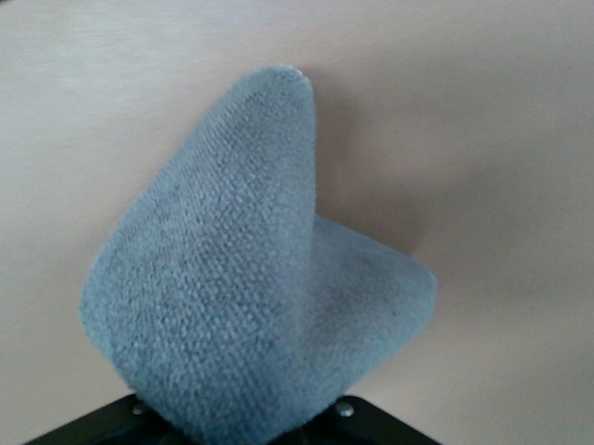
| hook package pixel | Not visible |
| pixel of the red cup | Red cup not found |
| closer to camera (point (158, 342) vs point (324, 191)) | Point (158, 342) |
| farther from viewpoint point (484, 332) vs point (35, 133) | Point (484, 332) |
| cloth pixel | (251, 305) |
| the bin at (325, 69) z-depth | Not in this picture |
